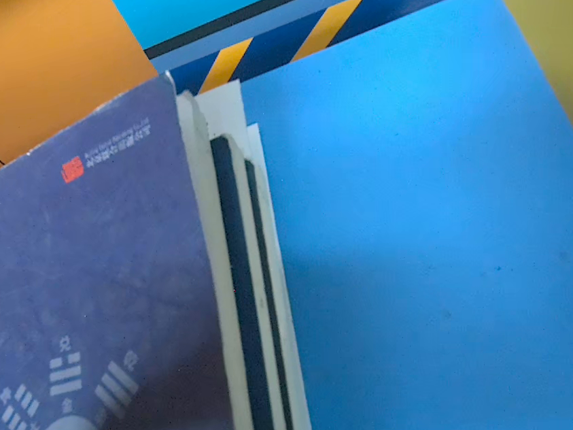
Relative to the camera, point 26,80 sits at a depth of 36.0 centimeters.
Of point 214,417 and point 1,12, the one with the larger depth is point 1,12.
Measured in 3D, the distance from point 214,417 to point 1,90 is 38.7 centimeters.
Between point 1,110 and point 6,413, the one closer to the camera is point 6,413.
The depth at point 198,293 is 9.9 centimeters.
The Euclidean distance from point 1,110 to point 198,293 measures 38.5 centimeters.
The depth of point 1,90 is 36.4 centimeters.
Taking depth into account, point 1,12 and point 26,80 are 6.2 centimeters apart.
